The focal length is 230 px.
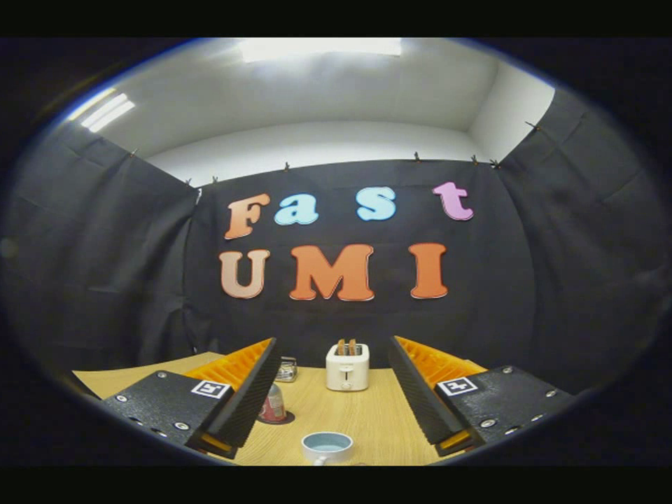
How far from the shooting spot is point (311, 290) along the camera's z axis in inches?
41.06

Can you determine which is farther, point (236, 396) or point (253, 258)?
point (253, 258)

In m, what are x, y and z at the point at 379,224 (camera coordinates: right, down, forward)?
(0.204, -0.149, 1.049)

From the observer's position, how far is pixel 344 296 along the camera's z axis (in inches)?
39.17

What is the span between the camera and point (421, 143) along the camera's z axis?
136.4cm

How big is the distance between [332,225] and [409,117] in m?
1.31

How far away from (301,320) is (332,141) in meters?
1.34

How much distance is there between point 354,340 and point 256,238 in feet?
2.57

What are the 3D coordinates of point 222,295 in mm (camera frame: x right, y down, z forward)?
(-637, 279, 1163)

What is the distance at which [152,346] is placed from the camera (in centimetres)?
88.2

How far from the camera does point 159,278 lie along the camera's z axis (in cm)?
107.4

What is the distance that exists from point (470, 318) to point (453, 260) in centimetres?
30.8

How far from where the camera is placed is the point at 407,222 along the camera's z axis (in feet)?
3.35

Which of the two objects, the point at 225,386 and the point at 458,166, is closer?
the point at 225,386

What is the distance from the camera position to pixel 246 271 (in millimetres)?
1159

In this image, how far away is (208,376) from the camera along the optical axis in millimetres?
77

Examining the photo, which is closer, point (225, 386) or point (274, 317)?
point (225, 386)
